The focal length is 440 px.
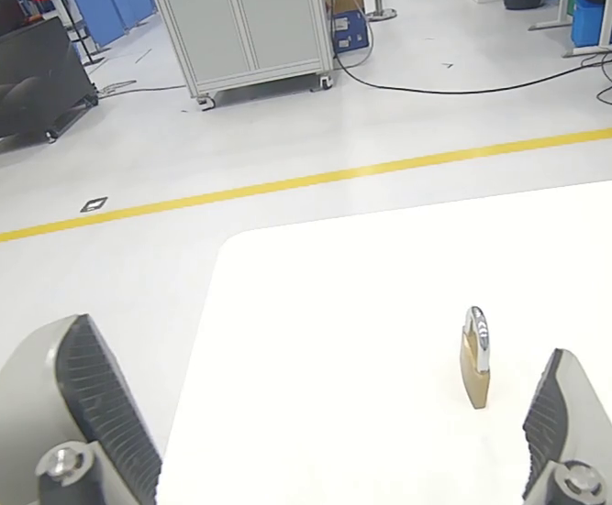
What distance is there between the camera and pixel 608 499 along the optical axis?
0.234ft

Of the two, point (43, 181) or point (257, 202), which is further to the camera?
point (43, 181)

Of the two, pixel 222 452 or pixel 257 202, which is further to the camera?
pixel 257 202

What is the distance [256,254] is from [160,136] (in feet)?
9.088

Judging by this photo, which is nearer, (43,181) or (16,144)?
(43,181)

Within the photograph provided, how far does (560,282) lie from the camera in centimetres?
32.9

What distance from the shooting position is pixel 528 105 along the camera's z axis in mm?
2297

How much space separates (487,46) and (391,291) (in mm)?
3361

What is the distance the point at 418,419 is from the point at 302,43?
3123 mm

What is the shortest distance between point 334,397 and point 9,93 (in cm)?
359.8

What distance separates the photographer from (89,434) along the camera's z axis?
89 millimetres

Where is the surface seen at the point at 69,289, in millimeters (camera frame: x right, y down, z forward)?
(-934, 146, 1788)

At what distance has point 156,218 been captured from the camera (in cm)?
208.4

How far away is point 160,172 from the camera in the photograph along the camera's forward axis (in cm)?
251.7

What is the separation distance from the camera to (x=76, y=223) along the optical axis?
2.244 metres

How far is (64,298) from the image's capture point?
175.2cm

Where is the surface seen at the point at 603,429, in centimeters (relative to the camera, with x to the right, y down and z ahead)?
(6.4, 3.7, 8.4)

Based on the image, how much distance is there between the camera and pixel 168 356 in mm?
1359

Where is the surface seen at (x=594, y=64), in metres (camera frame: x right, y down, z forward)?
(1.663, -1.096, 2.565)

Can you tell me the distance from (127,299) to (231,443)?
1501 mm

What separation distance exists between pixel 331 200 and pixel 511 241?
1.564m

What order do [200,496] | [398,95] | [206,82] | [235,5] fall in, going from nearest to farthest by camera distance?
1. [200,496]
2. [398,95]
3. [235,5]
4. [206,82]

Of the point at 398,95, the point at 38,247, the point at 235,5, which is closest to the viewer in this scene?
the point at 38,247
